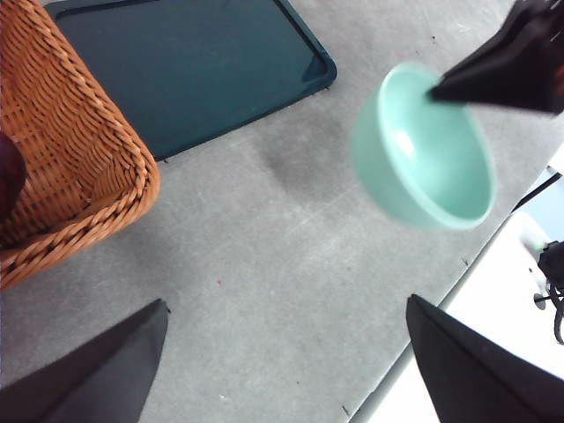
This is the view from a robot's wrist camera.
Find the distance between the surface at 58,144 and the camera. In mm, please. Answer in a sentence.
=> Relative to the camera, the surface at 58,144 sits at a depth of 284 millimetres.
Depth reading at the surface at 161,325 (mm)? Answer in a sentence.
=> From the lens, the surface at 161,325 is about 118 millimetres away.
From this vantage point, how far off is the surface at 67,115 (mm)? Answer in a sentence.
=> Measured from the camera, the surface at 67,115 is 272 millimetres away.
I'd like the distance from the camera to the surface at 454,285. In mm, please. Answer in a sentence.
=> The distance from the camera to the surface at 454,285 is 423 millimetres.
Tell me if the surface at 100,19 is beyond 890 millimetres from the camera. (Y/N)
=> N
The surface at 517,26 or the surface at 487,137, farther from camera? Answer in a sentence.
=> Comparing the surface at 517,26 with the surface at 487,137, the object at greater depth is the surface at 487,137.
